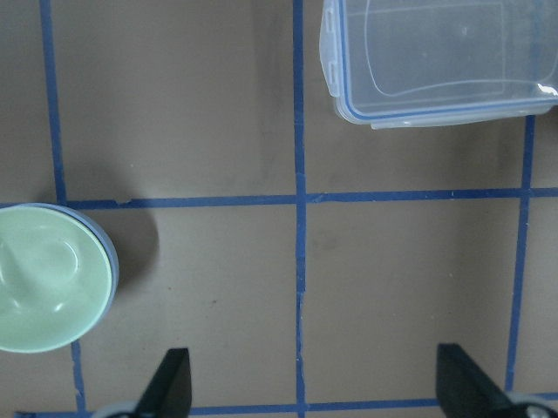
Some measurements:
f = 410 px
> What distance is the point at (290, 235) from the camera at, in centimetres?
42.8
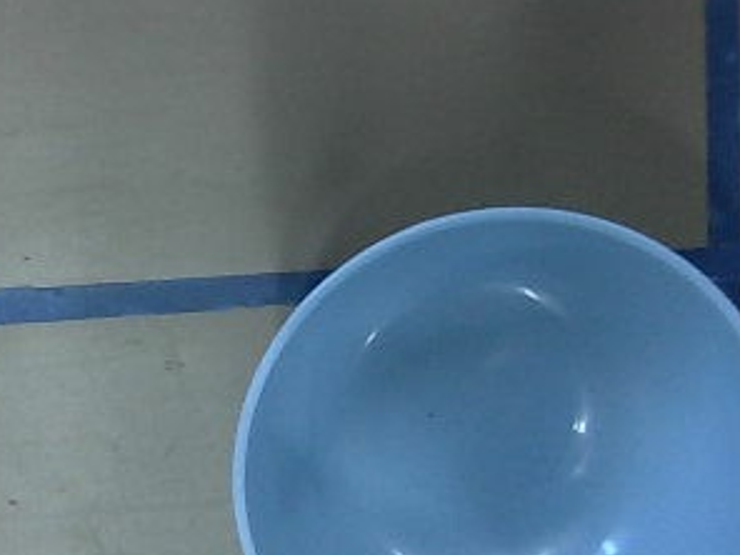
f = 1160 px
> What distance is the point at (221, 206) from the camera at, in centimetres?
32.4
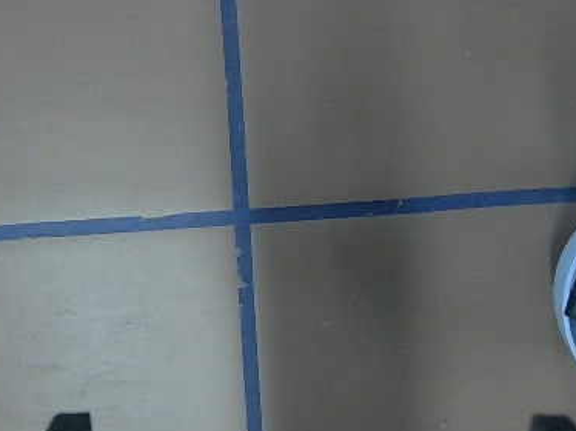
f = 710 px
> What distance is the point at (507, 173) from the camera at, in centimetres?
46.5
